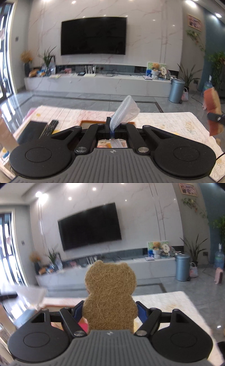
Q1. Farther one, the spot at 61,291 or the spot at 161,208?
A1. the spot at 61,291

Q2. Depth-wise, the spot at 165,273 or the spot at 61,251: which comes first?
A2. the spot at 165,273

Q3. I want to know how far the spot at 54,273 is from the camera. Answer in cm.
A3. 202 cm

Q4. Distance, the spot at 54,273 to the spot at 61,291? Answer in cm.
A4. 48 cm

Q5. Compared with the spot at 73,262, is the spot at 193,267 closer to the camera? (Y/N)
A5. Y

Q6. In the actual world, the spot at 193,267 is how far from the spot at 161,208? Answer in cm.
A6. 115 cm

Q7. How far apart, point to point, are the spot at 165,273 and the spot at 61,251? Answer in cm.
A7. 206 cm

